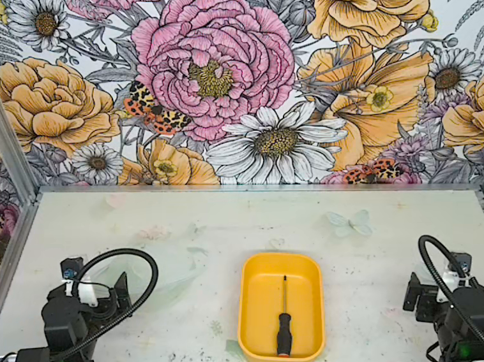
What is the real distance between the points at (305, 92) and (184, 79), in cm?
26.5
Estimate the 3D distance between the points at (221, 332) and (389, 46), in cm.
67.7
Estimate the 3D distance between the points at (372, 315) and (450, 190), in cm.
46.2
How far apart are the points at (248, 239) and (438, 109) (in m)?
0.53
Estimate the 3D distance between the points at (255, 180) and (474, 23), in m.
0.60
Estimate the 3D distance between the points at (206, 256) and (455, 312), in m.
0.55
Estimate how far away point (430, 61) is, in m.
1.02
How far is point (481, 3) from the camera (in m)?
0.93
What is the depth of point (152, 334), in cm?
97.9
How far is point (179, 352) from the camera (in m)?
0.95
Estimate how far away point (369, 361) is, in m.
0.94
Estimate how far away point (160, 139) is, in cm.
116.8
